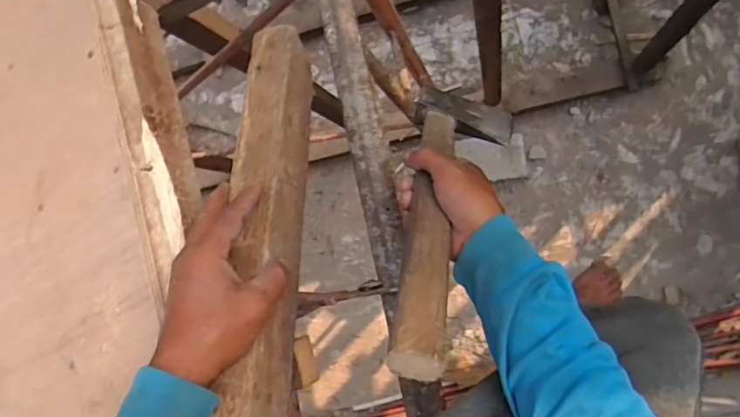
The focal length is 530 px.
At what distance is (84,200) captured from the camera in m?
0.457

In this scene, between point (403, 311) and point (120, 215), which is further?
point (120, 215)

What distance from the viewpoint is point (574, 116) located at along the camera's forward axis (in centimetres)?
240.1

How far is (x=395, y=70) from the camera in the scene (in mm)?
1099

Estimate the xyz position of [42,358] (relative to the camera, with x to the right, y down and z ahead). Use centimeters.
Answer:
(-26.6, 12.2, 46.2)

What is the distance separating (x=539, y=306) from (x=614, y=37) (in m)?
2.338

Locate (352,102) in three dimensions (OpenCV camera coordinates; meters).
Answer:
(-0.018, -0.120, 0.601)

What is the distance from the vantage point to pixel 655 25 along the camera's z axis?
90.12 inches

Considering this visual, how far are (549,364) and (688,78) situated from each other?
2479mm

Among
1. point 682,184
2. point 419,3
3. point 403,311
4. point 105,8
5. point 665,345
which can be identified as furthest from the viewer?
point 419,3

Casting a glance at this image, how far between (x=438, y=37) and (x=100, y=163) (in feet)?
7.596

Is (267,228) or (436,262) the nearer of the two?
(436,262)

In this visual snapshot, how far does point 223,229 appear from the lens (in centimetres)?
41.3

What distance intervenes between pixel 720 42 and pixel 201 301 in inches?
108.00

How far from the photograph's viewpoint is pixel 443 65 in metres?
2.543

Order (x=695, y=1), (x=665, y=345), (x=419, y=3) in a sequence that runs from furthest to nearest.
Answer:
(x=419, y=3), (x=695, y=1), (x=665, y=345)

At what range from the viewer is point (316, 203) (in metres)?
2.595

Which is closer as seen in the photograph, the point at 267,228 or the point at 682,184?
the point at 267,228

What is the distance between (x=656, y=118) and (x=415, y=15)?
126.0cm

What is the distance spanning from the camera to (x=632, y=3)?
2366 millimetres

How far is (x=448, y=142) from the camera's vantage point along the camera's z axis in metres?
0.525

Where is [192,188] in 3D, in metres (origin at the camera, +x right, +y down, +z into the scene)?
(-0.158, -0.018, 0.490)

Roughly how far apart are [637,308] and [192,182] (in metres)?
0.410
